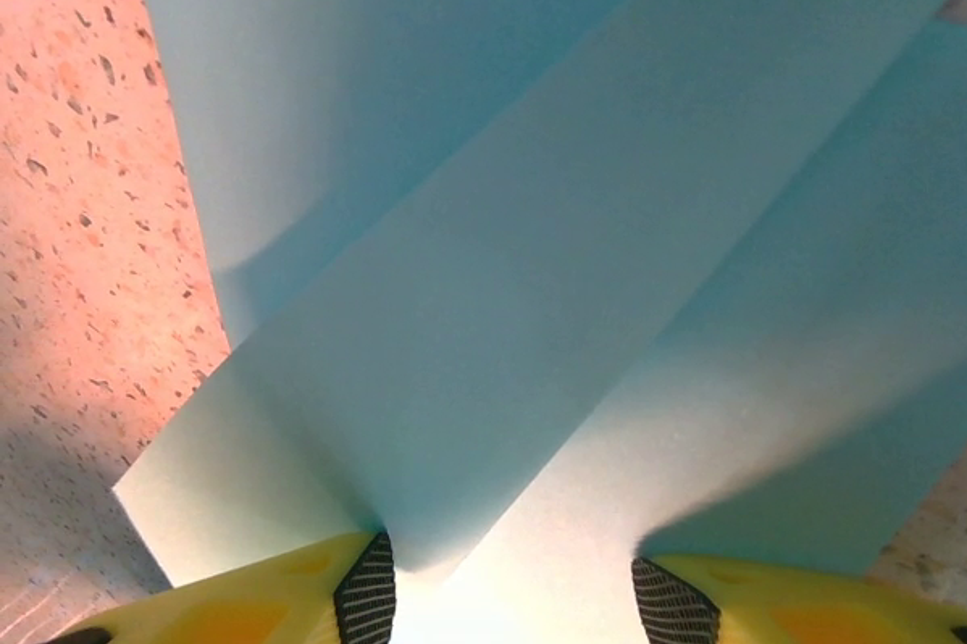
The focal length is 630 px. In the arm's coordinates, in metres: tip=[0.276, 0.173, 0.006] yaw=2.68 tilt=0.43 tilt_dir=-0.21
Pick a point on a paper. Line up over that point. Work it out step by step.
Paper: at (549, 257)
Spot straight below the gripper: (536, 545)
Error right in the image ~ 0.001 m
Error up in the image ~ 0.049 m
Image right, in the arm's axes = (cos(yaw), sin(yaw)) = (cos(2.68), sin(2.68)) = (-0.895, 0.445)
Image up, in the arm's axes = (-sin(yaw), cos(yaw)) = (-0.445, -0.895)
Move = error right * image right + error up * image up = 0.001 * (-0.895, 0.445) + 0.049 * (-0.445, -0.895) = (-0.023, -0.043) m
Target = tip + move = (0.276, 0.173) + (-0.023, -0.043) = (0.253, 0.130) m
Distance to move = sqrt((-0.023)**2 + (-0.043)**2) = 0.049 m
Lined up before the move (within 0.02 m)? 0.049 >= 0.02, so no
